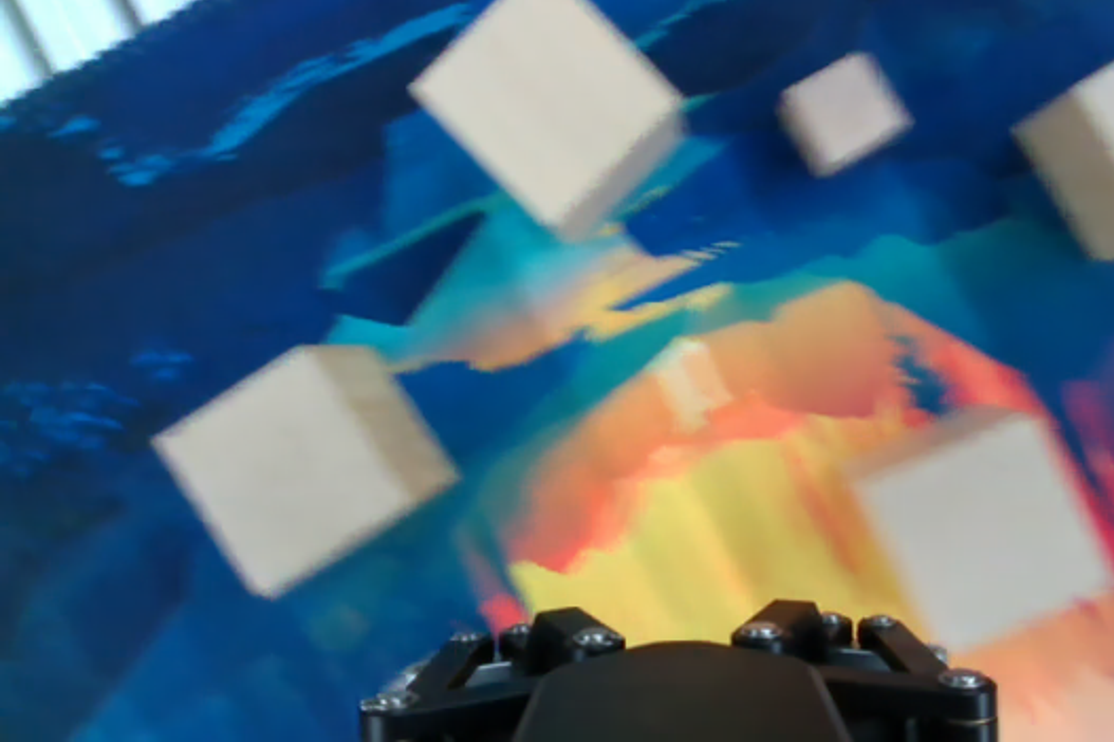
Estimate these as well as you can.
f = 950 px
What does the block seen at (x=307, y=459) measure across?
~3.2 inches
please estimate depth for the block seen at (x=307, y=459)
~12.1 inches
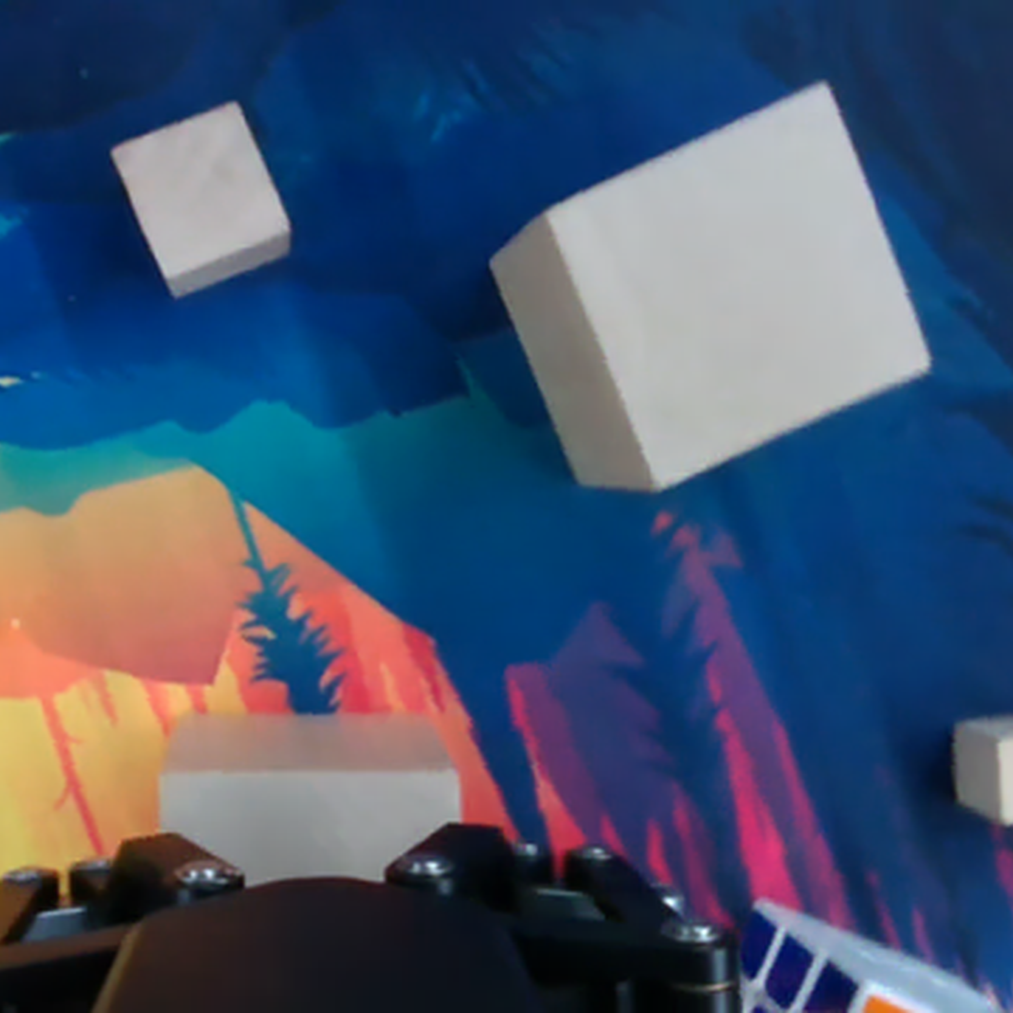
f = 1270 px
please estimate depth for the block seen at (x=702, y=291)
~9.6 inches
